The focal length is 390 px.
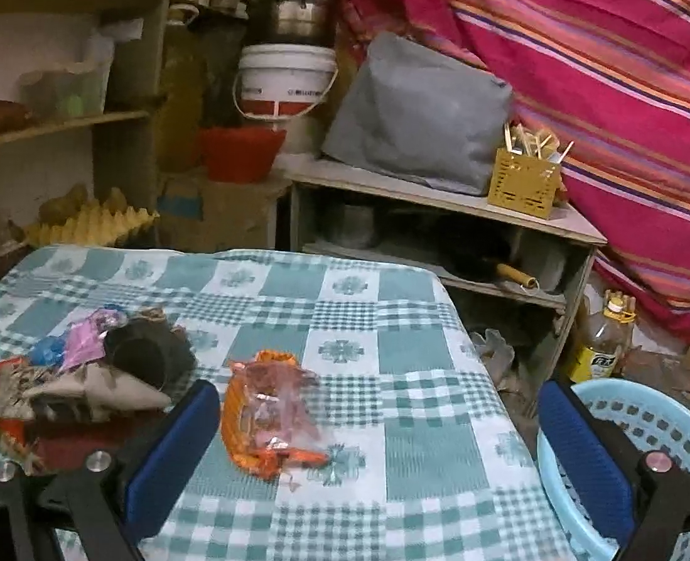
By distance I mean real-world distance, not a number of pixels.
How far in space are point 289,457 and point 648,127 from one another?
127.9 cm

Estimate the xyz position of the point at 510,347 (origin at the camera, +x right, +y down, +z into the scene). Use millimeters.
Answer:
(449, 186, 981)

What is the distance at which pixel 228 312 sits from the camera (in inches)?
18.09

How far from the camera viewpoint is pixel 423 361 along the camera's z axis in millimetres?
399

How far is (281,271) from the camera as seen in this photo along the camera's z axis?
0.56m

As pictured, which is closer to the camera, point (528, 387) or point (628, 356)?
point (528, 387)

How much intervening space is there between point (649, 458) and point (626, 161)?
122.2 centimetres

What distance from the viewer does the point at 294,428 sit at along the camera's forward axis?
0.941 feet

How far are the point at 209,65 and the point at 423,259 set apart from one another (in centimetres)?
88.3

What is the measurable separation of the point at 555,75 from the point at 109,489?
1229 millimetres

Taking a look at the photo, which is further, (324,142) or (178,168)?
(324,142)

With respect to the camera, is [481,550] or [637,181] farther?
[637,181]

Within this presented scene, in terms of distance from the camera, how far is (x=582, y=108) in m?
0.90

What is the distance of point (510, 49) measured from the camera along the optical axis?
0.91 meters

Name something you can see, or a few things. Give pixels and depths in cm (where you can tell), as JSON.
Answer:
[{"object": "tablecloth", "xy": [407, 483], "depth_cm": 26.2}, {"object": "orange plastic wrapper", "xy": [266, 414], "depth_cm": 29.3}, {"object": "striped pink cloth", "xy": [596, 43], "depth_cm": 81.5}, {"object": "oil bottle", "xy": [605, 338], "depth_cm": 97.1}, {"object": "light blue basket", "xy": [671, 439], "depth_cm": 29.5}, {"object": "low cabinet", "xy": [439, 206]}]

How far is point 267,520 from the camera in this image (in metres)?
0.22

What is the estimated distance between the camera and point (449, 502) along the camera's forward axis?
9.60 inches

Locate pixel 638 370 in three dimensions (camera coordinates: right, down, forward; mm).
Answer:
(1117, 365, 1144)
